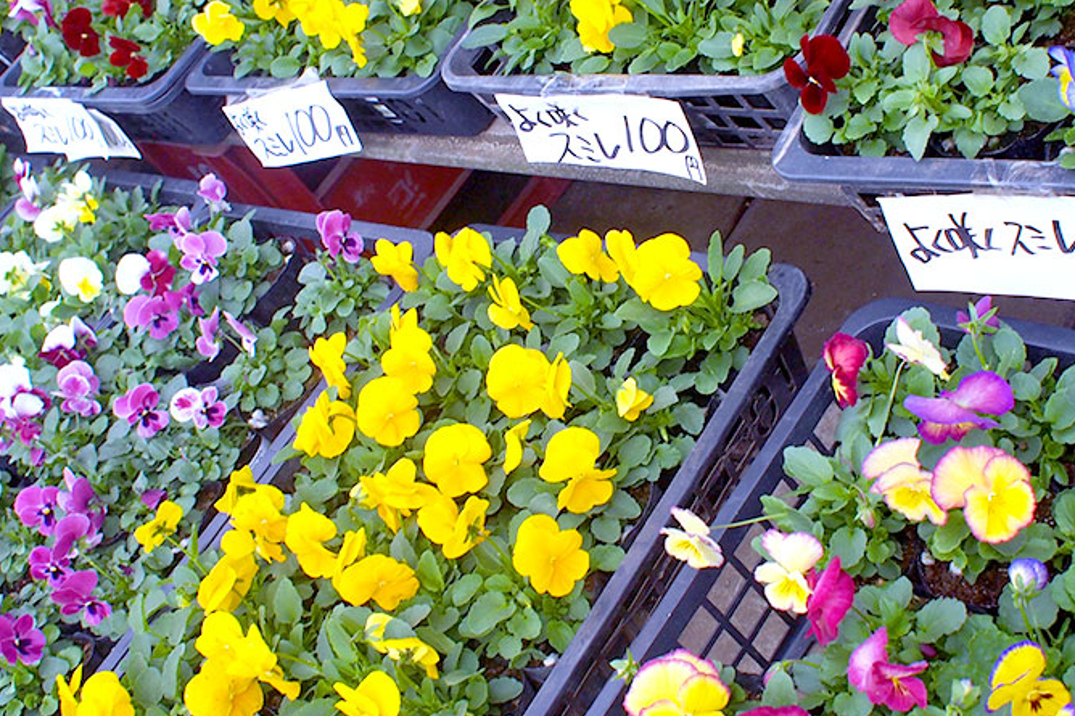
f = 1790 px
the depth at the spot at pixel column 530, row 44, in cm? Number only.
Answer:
125.8
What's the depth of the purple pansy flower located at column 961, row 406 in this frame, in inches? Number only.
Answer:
36.4
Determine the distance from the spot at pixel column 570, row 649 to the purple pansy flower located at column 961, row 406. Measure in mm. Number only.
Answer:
270
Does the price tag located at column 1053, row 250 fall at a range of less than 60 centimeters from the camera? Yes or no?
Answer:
no
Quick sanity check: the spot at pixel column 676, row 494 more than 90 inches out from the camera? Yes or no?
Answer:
no
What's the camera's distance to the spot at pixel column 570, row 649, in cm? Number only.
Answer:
102.1
